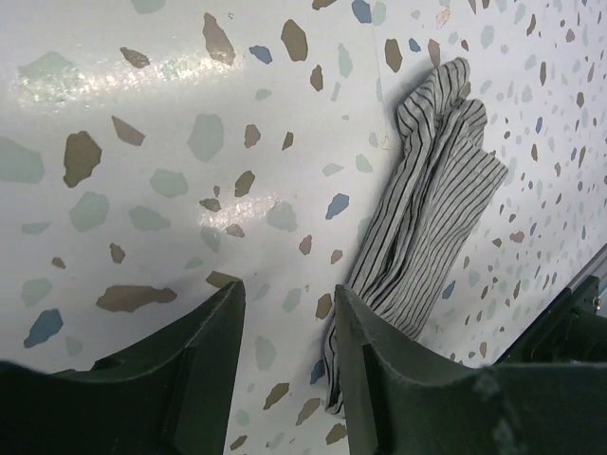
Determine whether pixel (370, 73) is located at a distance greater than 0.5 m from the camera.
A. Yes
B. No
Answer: B.
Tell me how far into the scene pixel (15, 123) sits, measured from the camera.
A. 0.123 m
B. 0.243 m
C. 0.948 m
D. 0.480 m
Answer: A.
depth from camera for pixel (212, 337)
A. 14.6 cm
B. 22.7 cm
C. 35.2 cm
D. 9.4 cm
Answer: D.
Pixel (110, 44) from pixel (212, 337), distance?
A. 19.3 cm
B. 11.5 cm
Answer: B.
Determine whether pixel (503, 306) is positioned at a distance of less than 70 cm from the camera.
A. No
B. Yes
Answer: B.
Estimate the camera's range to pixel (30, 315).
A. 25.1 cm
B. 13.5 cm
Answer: B.
